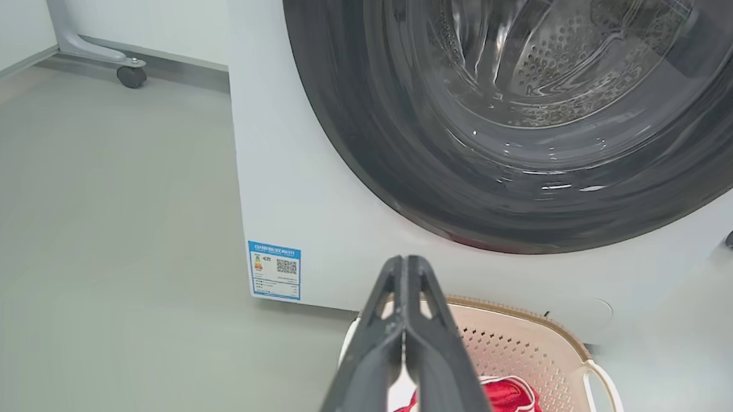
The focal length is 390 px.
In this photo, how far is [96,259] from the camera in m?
0.673

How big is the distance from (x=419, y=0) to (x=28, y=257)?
28.15 inches

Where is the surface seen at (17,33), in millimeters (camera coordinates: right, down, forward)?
(-854, -423, 1039)

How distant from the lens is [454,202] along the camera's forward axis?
0.428 m

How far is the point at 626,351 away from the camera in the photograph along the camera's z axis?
65.8cm

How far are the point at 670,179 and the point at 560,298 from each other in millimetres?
221

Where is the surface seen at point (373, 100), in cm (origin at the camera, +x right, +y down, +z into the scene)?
(0.8, -9.9, 38.9)

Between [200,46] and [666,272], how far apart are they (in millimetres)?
1247

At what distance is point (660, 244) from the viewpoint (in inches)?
18.01

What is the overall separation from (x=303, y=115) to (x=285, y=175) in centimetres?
8.2

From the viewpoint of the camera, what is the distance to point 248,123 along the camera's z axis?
0.442 metres

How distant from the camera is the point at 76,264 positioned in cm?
65.9

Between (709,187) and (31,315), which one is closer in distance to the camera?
(709,187)

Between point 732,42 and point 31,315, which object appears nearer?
point 732,42

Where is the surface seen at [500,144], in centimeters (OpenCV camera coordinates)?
(14.5, -6.6, 42.0)

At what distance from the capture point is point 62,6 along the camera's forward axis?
45.08 inches

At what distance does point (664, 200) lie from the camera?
40.3 cm

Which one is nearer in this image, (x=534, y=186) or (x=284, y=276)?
(x=534, y=186)

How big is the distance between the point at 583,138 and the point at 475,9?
17.9 cm

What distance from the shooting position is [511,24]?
1.297 ft

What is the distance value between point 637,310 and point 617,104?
12.76 inches
